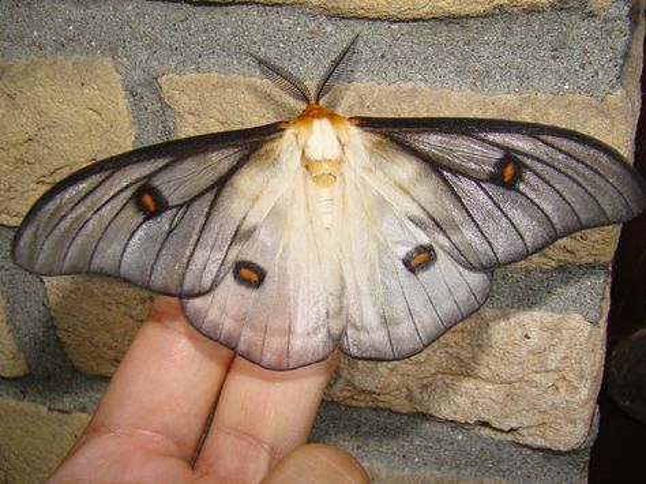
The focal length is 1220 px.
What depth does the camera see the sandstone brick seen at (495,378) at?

27.8 centimeters

